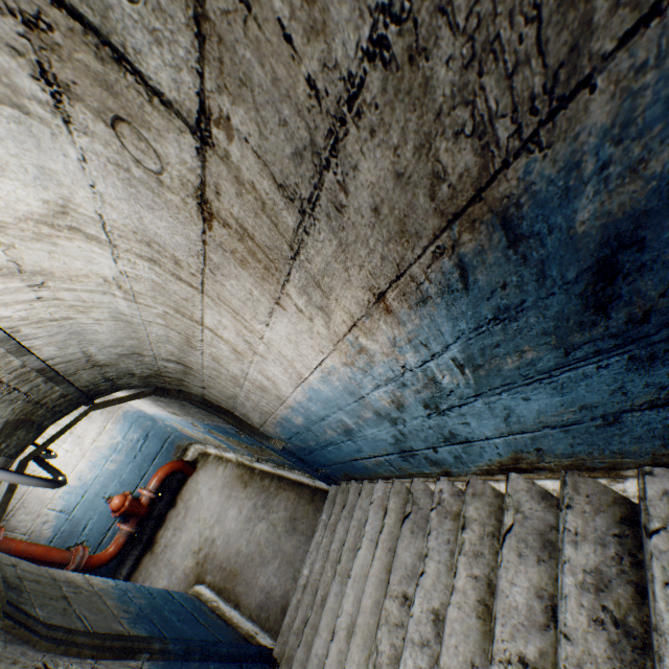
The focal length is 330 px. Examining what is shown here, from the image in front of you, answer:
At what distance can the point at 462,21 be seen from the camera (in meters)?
0.44

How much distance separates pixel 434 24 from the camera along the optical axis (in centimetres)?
45

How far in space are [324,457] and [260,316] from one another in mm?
2171

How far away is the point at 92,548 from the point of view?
16.1 ft

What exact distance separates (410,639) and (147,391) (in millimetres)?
2216

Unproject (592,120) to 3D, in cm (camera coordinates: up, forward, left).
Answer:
(30, 47, -37)

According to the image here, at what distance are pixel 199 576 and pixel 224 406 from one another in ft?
10.6

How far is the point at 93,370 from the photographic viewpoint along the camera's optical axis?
186 cm

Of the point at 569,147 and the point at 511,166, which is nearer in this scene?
the point at 569,147

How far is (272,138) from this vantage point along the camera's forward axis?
67cm

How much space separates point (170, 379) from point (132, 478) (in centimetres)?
413

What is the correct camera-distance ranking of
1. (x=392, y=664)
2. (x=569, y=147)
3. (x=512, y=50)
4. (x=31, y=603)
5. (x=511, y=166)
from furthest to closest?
(x=31, y=603) > (x=392, y=664) > (x=511, y=166) > (x=569, y=147) > (x=512, y=50)

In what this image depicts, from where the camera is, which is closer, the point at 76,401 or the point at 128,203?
the point at 128,203

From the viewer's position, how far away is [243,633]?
3545mm

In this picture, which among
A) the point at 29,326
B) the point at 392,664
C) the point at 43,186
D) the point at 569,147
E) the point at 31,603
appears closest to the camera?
the point at 569,147

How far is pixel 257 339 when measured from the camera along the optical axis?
149cm

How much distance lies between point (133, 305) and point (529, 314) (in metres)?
1.45

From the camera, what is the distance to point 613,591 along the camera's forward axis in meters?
1.16

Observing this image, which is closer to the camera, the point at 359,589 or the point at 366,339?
the point at 366,339

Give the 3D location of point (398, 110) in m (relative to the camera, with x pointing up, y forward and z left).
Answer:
(0.37, 0.55, -0.11)

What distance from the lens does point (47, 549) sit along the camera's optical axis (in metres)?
4.36

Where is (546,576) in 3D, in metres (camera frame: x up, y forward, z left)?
(-1.01, 1.40, -0.88)

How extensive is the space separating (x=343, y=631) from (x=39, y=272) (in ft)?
9.53
